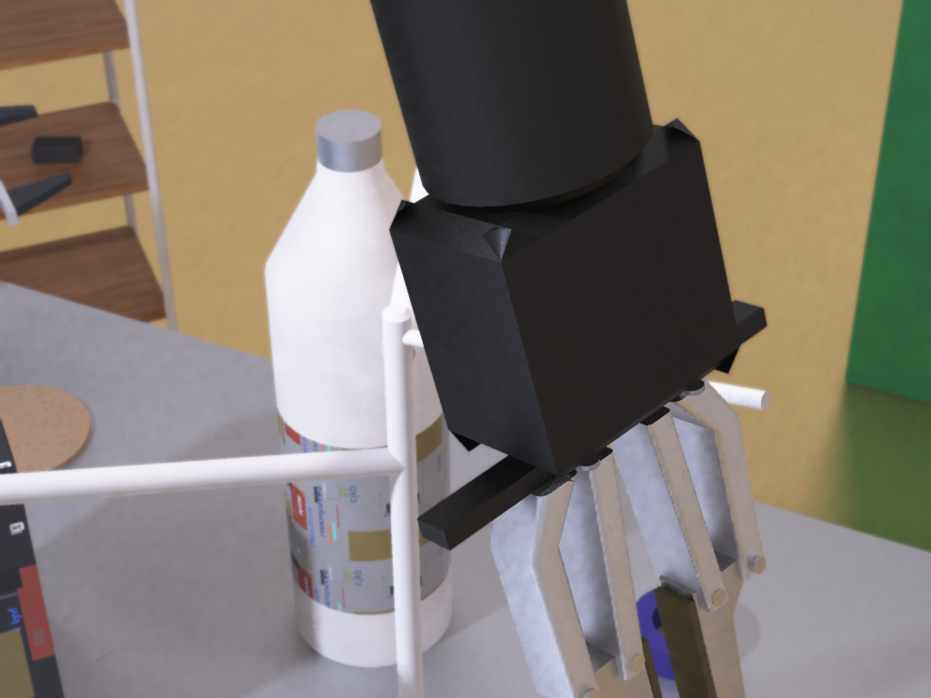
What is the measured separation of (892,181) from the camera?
8.093 ft

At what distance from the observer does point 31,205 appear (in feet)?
3.754

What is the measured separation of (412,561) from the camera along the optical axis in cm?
69.1

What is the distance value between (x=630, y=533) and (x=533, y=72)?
728mm

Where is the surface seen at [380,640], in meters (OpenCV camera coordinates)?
(-0.046, 0.156, 0.951)

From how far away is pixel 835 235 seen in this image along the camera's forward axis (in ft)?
9.901

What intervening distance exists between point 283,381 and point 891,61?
2872 millimetres

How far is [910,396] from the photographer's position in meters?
2.654

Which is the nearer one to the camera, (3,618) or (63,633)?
(3,618)

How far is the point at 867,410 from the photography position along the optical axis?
8.659 ft

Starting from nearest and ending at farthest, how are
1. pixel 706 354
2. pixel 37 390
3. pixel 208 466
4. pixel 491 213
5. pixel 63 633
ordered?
1. pixel 491 213
2. pixel 706 354
3. pixel 208 466
4. pixel 63 633
5. pixel 37 390

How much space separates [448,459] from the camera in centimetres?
92.4

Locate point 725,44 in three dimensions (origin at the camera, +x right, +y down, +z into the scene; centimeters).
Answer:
(52.5, -61.7, 358.5)

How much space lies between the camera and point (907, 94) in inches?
93.84

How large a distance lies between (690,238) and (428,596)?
23.24 inches

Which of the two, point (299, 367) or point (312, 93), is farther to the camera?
point (312, 93)

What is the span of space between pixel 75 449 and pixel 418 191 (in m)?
0.492

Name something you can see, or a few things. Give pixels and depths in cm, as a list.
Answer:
- bottle (346, 403): 85.4 cm
